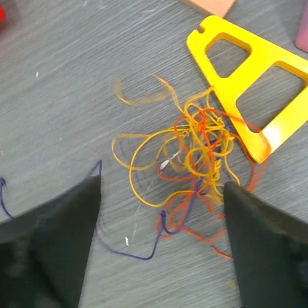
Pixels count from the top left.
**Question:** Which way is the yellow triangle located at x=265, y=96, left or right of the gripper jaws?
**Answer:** For the yellow triangle located at x=265, y=96, it's right.

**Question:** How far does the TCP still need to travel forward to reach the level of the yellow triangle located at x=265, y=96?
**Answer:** 11.8 centimetres forward.

